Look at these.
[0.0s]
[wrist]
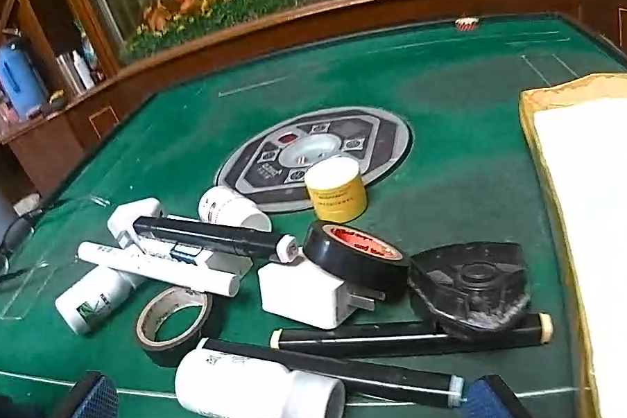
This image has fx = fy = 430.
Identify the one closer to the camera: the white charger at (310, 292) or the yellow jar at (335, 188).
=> the white charger
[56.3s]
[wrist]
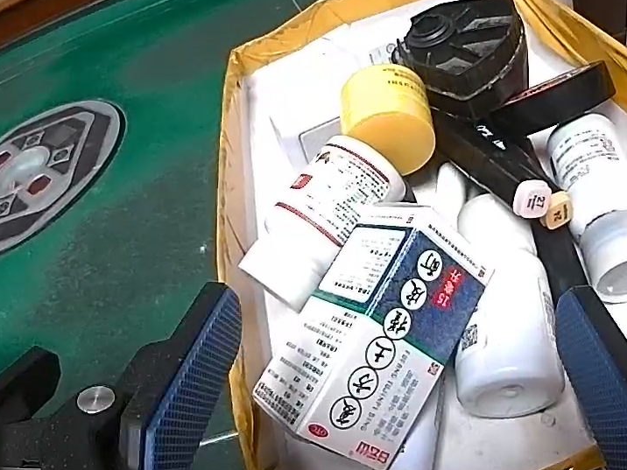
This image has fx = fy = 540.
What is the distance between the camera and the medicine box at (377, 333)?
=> 0.144 m
